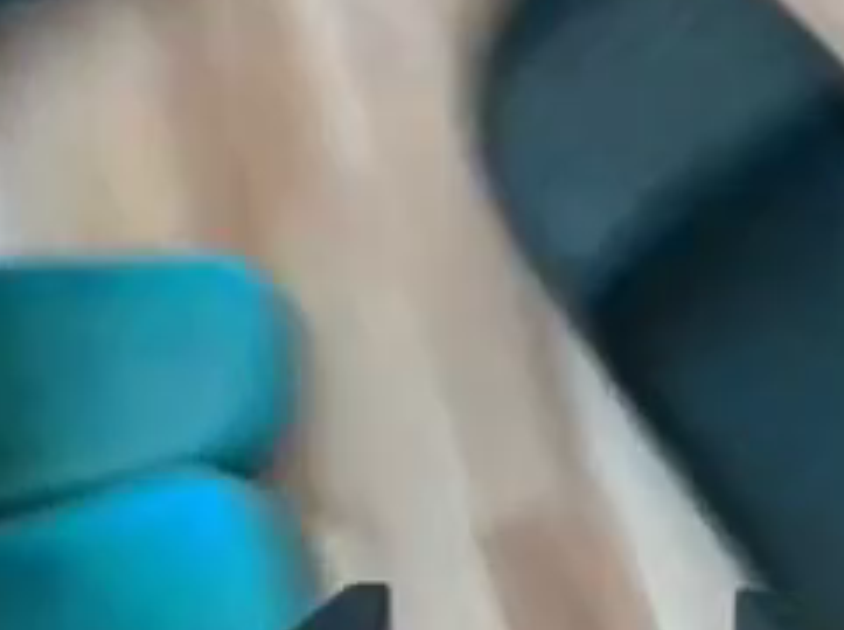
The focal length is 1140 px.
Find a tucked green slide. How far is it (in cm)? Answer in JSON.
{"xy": [15, 383], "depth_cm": 36.8}
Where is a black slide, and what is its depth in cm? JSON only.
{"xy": [684, 127], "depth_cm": 29.4}
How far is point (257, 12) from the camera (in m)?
0.404
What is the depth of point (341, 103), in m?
0.386
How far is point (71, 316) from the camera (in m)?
0.369
